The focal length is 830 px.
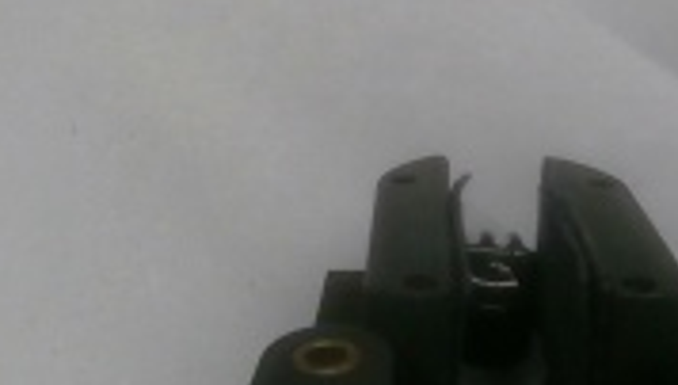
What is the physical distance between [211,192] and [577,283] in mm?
64

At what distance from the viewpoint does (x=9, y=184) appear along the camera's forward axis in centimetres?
13.0

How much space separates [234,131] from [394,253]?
56mm

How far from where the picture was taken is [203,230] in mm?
122

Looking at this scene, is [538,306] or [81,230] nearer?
[538,306]

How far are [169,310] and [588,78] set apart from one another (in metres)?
0.072

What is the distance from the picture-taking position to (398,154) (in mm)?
124

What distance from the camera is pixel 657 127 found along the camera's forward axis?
12.1cm

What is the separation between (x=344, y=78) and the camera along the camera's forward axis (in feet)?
0.435

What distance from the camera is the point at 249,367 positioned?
0.359 feet

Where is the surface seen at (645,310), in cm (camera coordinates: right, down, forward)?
(2.7, 1.0, 6.9)

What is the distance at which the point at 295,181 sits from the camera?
0.124m

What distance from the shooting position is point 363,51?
13.5 cm

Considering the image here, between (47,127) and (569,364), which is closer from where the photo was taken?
(569,364)

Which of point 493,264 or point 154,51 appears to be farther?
point 154,51

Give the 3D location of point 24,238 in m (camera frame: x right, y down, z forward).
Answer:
(-0.045, 0.007, 0.125)

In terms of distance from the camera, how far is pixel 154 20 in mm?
144

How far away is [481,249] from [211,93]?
2.32 inches

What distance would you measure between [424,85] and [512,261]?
0.046m

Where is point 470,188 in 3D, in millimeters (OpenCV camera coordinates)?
(19, -1, 119)

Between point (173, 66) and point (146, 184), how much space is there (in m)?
0.023
